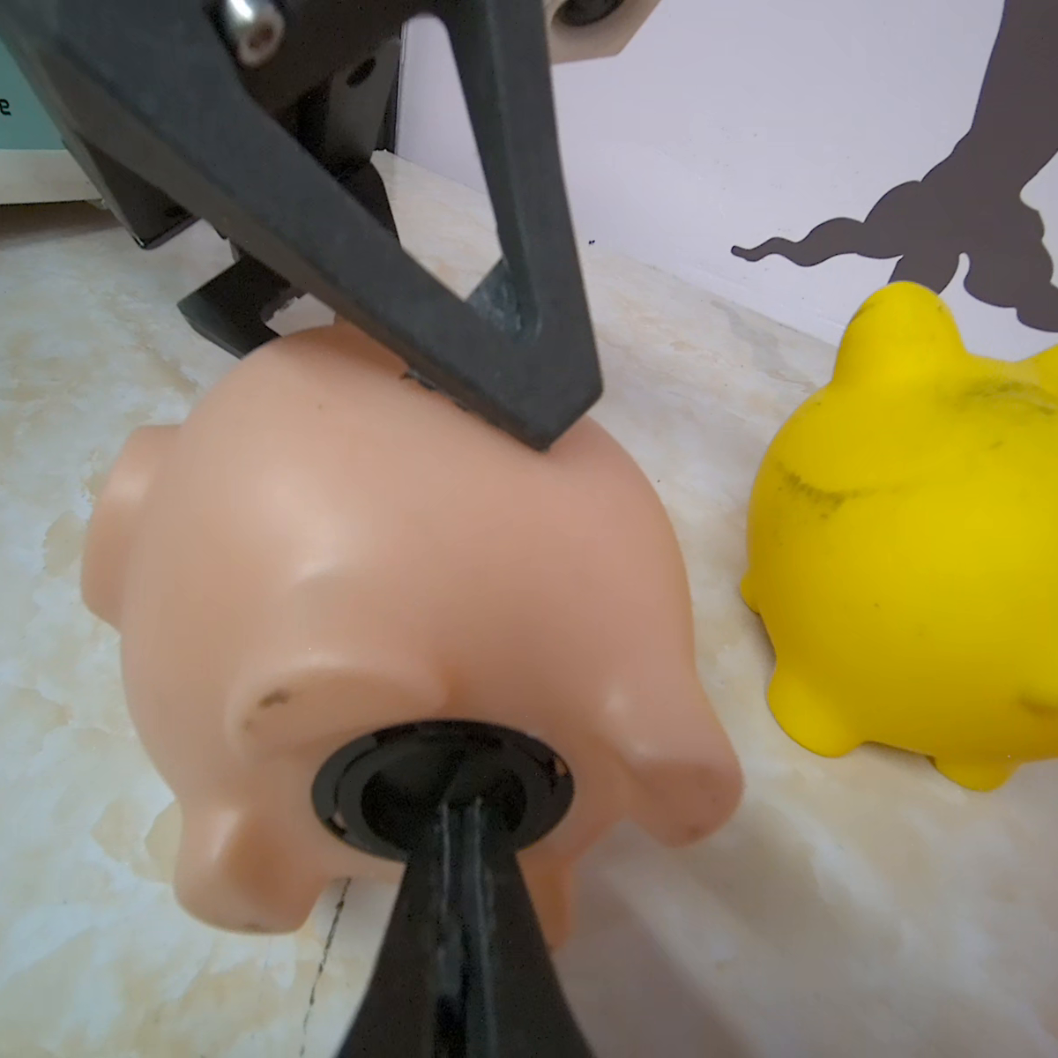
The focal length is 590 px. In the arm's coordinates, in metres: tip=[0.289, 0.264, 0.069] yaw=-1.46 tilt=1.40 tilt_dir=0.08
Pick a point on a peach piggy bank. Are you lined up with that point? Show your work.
Peach piggy bank: pixel (371, 595)
Where the gripper would land if it went straight down: (467, 847)
Offset right in the picture: about -0.019 m
Offset up in the picture: about 0.009 m
Picture right, in the arm's axes = (cos(yaw), sin(yaw)) = (cos(-1.46), sin(-1.46)) = (0.111, -0.994)
Picture up, in the arm's axes = (-sin(yaw), cos(yaw)) = (0.994, 0.111)
Move = offset right * picture right + offset up * picture up = -0.019 * (0.111, -0.994) + 0.009 * (0.994, 0.111) = (0.007, 0.020) m
Goal = tip + move = (0.289, 0.264) + (0.007, 0.020) = (0.296, 0.284) m
Length of the move = sqrt(0.007^2 + 0.020^2) = 0.021 m
Lined up (within 0.02 m)? 0.021 >= 0.02, so no
